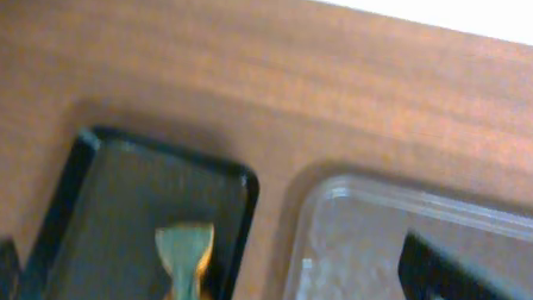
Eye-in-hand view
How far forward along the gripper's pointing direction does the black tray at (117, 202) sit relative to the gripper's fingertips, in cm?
About 24.9 cm along the axis.

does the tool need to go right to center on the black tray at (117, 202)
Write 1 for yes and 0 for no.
0

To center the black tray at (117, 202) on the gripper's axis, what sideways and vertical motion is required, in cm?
You'd move 10.0 cm left and 18.2 cm down.

